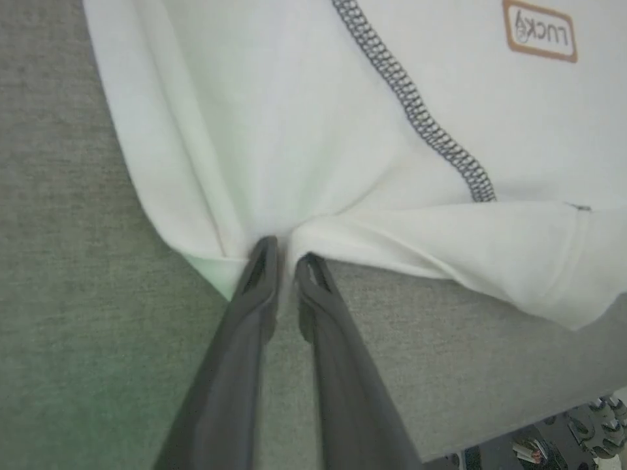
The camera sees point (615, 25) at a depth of 0.17 metres.
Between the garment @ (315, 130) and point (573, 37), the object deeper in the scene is point (573, 37).
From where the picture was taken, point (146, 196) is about 0.09 metres away.
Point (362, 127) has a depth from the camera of 0.12 metres.
